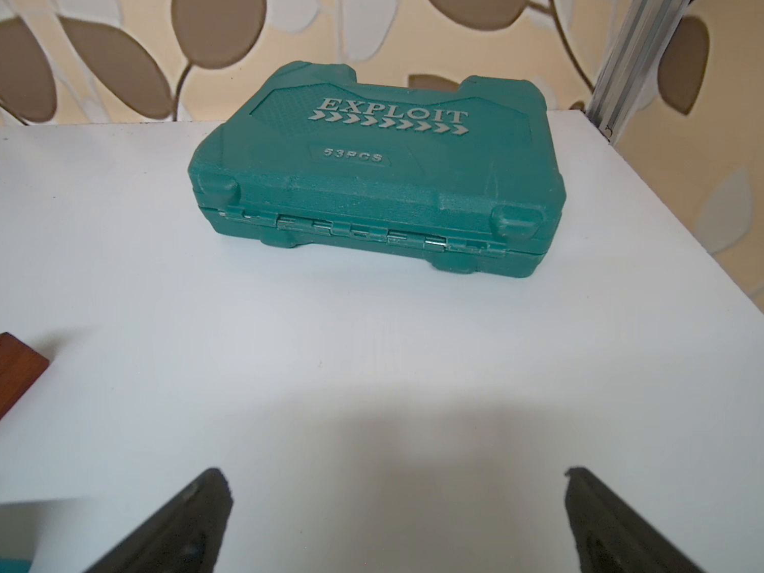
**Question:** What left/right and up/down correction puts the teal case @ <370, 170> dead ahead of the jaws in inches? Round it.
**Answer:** 1 inch to the left; 2 inches up

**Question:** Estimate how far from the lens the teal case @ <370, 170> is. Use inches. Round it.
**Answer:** ~9 inches

